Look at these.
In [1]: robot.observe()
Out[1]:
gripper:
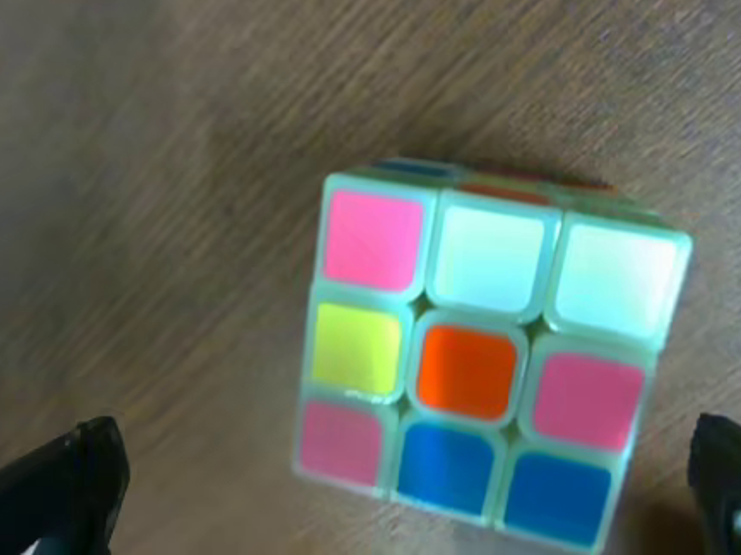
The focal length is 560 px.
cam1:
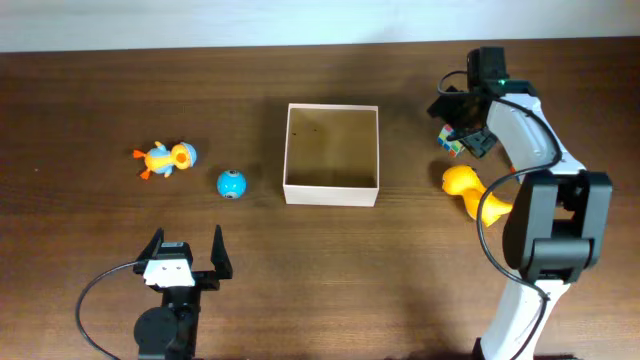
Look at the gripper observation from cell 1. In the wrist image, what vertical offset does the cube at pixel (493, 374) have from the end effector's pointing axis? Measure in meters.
up 0.016 metres
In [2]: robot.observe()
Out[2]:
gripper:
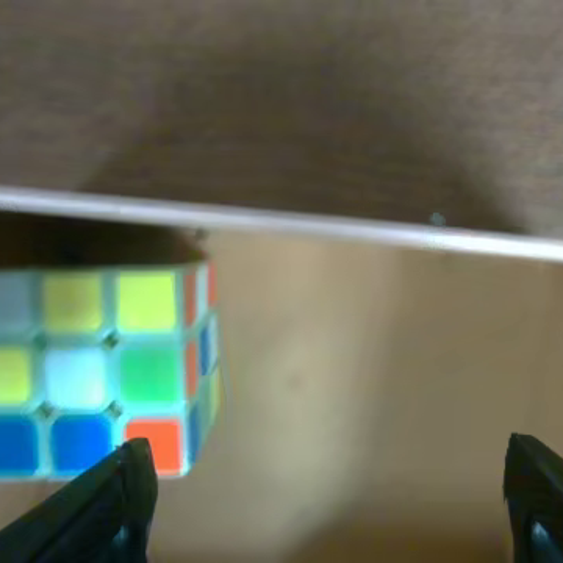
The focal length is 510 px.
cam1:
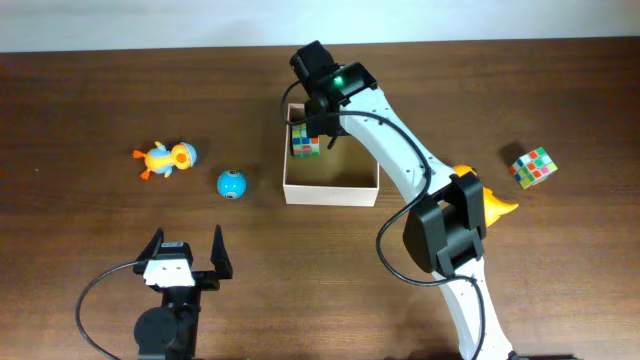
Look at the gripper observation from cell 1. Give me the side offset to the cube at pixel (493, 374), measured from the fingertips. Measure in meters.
right 0.016 metres
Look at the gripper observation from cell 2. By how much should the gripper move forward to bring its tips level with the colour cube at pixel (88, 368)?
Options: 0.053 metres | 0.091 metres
0.053 metres
